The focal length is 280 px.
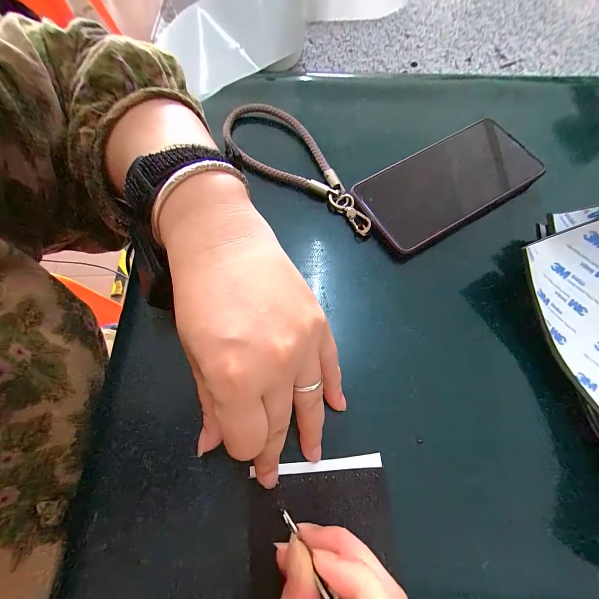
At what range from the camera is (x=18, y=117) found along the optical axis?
172 millimetres

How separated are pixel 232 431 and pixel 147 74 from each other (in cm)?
22.7

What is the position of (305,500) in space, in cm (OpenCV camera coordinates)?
(0.4, 12.7, 17.9)

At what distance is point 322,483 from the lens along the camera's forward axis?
0.594ft

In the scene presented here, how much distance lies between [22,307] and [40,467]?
0.102 m

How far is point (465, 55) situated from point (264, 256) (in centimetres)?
46.2

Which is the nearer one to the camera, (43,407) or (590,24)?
(43,407)

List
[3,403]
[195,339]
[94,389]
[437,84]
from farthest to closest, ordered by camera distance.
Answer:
1. [437,84]
2. [94,389]
3. [3,403]
4. [195,339]

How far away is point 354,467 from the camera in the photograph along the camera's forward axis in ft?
0.603

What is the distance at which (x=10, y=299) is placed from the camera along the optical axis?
0.176 m

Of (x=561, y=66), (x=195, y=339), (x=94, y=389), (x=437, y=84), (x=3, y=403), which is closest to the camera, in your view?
(x=195, y=339)

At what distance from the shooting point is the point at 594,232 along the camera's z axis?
7.63 inches

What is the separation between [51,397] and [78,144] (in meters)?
0.164

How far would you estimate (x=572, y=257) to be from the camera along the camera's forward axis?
0.204 m

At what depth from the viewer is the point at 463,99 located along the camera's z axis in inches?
12.46

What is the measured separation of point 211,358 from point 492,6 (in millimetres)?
635

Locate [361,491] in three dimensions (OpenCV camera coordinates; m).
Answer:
(0.039, 0.121, 0.180)

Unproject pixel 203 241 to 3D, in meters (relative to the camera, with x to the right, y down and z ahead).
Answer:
(-0.047, -0.028, 0.139)

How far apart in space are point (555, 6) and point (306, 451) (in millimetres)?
690

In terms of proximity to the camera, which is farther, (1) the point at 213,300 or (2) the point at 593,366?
(2) the point at 593,366

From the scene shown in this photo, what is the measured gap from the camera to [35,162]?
0.187 meters

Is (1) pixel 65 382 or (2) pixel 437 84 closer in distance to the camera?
(1) pixel 65 382

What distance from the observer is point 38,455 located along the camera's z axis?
0.587ft
